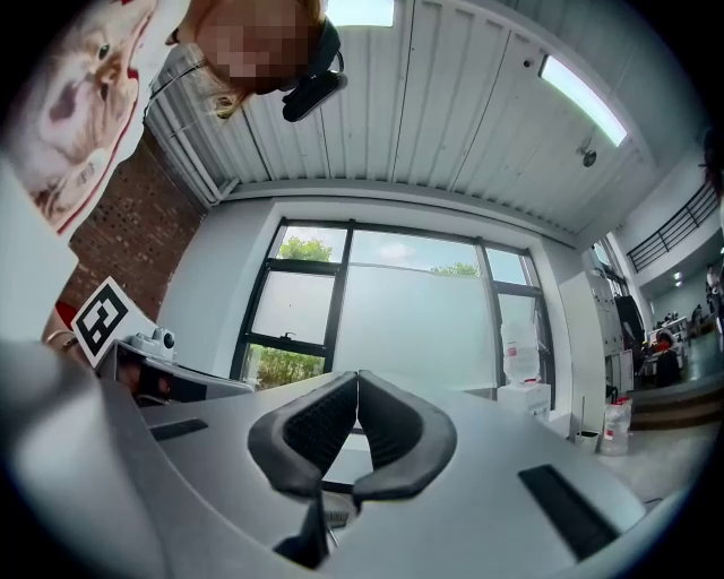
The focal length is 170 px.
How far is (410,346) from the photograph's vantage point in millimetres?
1531

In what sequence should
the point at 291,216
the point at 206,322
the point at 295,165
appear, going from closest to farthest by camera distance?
the point at 206,322, the point at 295,165, the point at 291,216

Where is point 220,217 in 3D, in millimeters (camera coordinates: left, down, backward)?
(1783, -846, -1734)

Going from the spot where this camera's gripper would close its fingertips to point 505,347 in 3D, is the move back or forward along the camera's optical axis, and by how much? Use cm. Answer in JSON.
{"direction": "forward", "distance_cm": 90.6}

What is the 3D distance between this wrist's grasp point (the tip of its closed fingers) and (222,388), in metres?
0.119

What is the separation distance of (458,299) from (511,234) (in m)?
1.333

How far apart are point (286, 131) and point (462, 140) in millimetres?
1776

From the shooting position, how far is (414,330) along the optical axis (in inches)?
62.72

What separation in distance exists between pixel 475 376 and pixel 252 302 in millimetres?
2385

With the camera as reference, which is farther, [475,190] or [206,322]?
[475,190]

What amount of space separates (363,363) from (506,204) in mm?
2689

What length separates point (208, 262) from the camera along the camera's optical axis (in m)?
1.448

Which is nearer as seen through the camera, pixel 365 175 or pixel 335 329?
pixel 335 329

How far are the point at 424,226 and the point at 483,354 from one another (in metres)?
1.637

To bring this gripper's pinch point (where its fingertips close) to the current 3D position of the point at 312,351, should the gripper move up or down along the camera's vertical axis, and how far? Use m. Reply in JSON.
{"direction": "down", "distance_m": 0.553}

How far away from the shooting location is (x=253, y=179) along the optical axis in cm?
180.8

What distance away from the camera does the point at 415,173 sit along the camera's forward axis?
169.8 centimetres

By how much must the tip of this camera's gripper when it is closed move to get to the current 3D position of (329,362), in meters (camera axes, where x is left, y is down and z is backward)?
(0.249, 0.626, -1.267)

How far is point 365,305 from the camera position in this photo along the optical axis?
5.566 feet

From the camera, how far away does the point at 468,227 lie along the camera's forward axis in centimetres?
191.1

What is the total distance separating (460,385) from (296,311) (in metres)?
1.774

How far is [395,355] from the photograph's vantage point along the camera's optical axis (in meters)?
1.499

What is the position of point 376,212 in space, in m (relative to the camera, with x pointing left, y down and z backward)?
(-0.195, -0.840, -1.894)

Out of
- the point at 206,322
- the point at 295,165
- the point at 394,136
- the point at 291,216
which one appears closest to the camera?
the point at 206,322

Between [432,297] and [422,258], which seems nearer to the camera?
[432,297]

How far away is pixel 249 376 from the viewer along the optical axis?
136.7 cm

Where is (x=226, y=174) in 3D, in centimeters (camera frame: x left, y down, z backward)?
(174.4, -143.6, -166.5)
